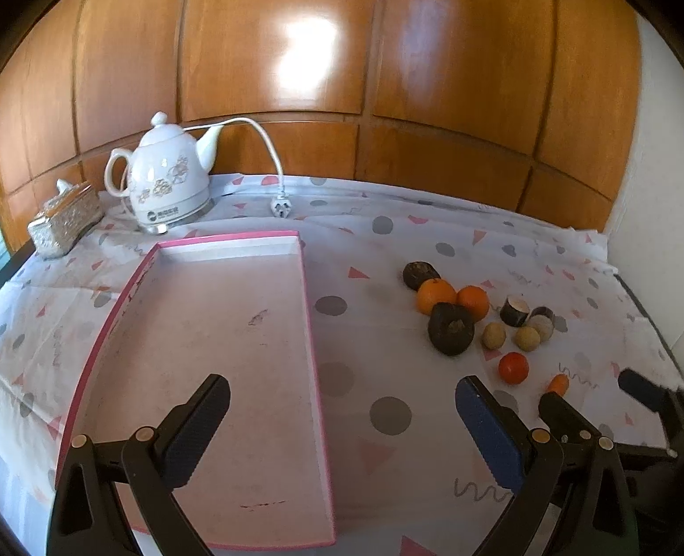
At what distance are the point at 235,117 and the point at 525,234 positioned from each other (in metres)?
0.63

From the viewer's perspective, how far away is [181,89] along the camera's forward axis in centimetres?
38.5

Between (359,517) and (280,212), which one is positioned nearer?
(359,517)

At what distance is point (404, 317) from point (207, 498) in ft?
0.75

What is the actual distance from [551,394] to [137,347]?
320 millimetres

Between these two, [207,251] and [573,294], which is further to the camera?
[573,294]

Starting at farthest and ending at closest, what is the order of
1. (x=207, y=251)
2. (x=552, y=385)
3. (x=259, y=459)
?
(x=207, y=251)
(x=552, y=385)
(x=259, y=459)

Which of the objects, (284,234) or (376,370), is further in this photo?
(284,234)

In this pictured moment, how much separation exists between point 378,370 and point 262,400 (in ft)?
0.30

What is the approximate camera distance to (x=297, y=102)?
1.396 ft

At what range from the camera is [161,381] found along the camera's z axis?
169mm

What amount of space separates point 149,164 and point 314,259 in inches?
12.11

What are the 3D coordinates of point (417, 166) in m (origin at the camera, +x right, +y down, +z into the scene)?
(0.152, -0.227, 0.500)

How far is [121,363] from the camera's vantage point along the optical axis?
172 millimetres

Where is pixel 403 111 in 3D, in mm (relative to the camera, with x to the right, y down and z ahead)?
(115, -316, 434)

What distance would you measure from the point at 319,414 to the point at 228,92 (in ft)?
1.82

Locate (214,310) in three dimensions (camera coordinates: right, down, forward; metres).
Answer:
(-0.122, 0.030, 0.237)

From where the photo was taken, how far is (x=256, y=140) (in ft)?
1.53

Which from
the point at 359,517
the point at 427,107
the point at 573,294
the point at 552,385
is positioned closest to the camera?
the point at 359,517

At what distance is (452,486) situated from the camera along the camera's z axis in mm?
128

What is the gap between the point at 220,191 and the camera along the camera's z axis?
1.569 feet

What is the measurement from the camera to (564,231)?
499 mm

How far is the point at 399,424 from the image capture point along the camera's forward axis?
16.7 centimetres
